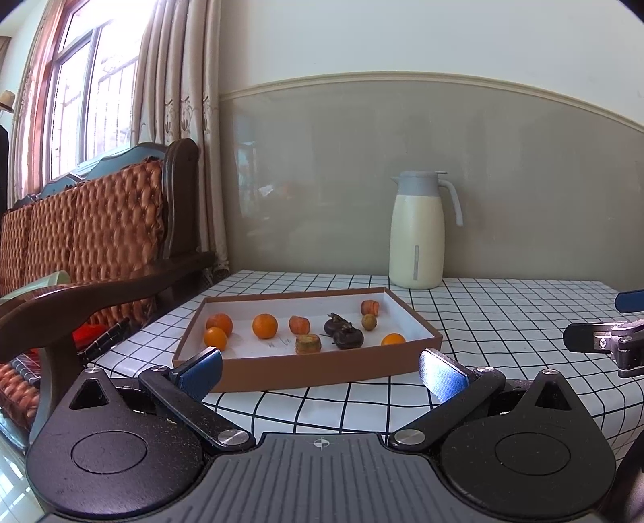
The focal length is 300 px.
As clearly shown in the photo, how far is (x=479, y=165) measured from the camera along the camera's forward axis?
0.691 m

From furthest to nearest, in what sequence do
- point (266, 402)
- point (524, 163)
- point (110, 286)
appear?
point (524, 163)
point (110, 286)
point (266, 402)

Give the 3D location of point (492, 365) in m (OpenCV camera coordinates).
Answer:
(0.235, 0.122, 0.355)

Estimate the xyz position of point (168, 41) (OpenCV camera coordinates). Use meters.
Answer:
(-0.518, -0.798, 0.677)

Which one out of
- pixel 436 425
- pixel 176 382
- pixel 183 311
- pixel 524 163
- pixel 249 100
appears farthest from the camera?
pixel 249 100

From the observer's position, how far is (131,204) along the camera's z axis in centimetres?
72.1

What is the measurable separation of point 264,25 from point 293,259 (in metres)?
0.789

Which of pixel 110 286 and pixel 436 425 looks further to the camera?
pixel 110 286

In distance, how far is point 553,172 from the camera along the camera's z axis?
0.636 meters

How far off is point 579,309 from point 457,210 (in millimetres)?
379

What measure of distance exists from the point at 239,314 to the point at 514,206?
2.454 ft

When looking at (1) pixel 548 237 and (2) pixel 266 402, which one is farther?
(1) pixel 548 237

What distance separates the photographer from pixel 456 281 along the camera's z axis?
2.377 feet

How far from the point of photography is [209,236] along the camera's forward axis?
0.858 m

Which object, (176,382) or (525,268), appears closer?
(176,382)

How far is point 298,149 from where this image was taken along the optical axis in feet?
2.589

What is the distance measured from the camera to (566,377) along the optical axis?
29.0cm

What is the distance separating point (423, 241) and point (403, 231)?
5.1 cm

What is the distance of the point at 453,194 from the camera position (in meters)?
0.627

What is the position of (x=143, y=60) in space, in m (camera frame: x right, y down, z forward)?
(-0.622, -0.753, 0.699)

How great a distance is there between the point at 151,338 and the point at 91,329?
410mm

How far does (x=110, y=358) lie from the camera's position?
371mm

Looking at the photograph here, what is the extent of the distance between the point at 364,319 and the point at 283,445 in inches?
16.92
